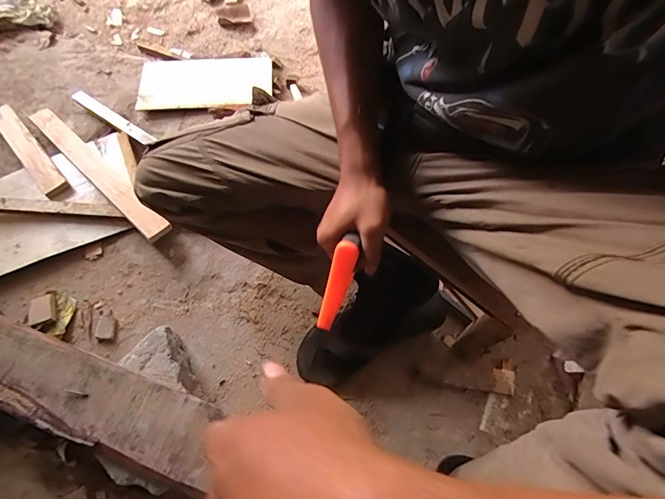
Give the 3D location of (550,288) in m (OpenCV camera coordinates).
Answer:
(0.156, 0.028, 0.296)

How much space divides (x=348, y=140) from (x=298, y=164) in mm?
111

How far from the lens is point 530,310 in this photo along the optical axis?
0.314 m

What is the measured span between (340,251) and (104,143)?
2.585ft

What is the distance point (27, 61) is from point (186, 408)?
1.094 meters

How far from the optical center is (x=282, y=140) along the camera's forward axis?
529mm

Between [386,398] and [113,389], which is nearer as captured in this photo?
[113,389]

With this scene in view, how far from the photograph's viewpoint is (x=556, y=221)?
29.5 cm

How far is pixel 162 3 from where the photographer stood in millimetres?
1217

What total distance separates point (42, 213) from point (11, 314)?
21.4 centimetres

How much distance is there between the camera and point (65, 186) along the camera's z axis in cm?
82.0

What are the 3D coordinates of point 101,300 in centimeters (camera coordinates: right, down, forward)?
(-45.2, 9.9, 73.5)

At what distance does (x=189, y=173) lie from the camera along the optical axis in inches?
21.28

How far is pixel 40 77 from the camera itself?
1.019 m

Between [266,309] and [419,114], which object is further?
[266,309]

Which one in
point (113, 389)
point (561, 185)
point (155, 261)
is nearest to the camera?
point (561, 185)

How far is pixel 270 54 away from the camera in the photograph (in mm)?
1097

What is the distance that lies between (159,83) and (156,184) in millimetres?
581

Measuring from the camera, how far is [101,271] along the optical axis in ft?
2.509

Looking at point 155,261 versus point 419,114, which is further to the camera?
point 155,261

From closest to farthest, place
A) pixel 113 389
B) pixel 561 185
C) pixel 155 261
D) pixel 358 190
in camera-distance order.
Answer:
pixel 561 185 → pixel 358 190 → pixel 113 389 → pixel 155 261

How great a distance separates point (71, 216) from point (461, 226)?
2.571 feet

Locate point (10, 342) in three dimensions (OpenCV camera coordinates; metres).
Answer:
(-0.521, 0.150, 0.598)
